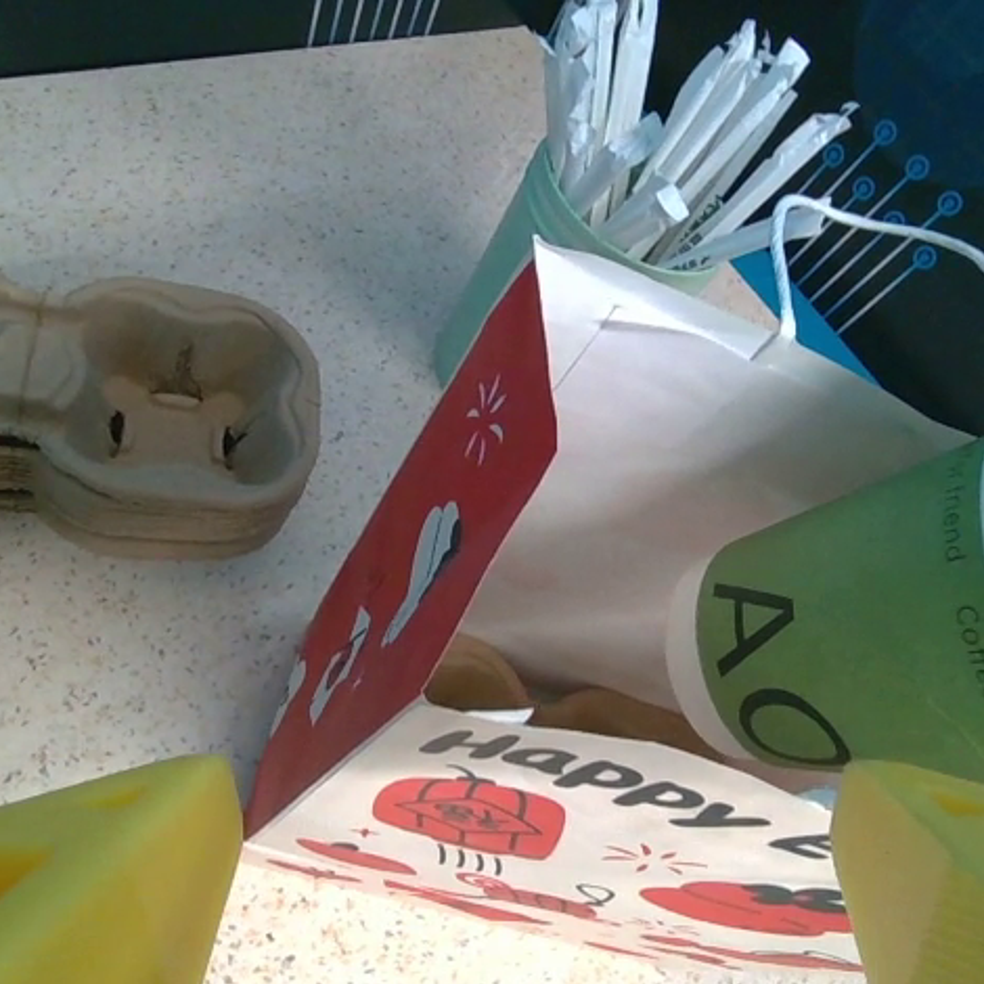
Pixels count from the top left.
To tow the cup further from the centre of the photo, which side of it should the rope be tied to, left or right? Right.
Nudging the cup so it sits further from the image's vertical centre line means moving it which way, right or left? Right.
